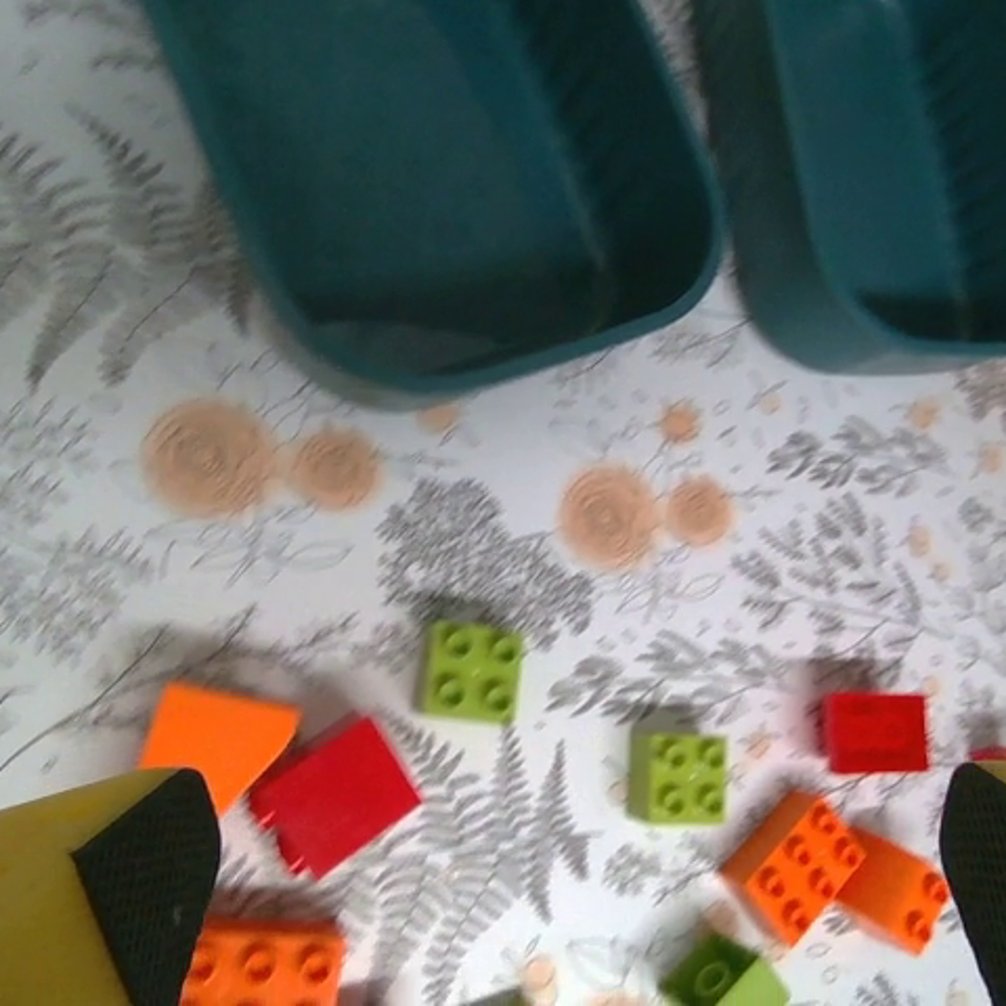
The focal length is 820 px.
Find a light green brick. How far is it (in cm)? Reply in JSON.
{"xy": [474, 661], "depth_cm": 27.4}
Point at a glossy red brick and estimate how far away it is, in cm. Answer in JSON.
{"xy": [342, 791], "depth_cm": 24.0}
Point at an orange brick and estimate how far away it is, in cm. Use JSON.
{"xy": [799, 858], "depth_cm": 30.8}
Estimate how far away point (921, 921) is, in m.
0.31
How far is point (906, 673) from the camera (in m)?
0.37
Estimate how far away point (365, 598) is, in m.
0.28
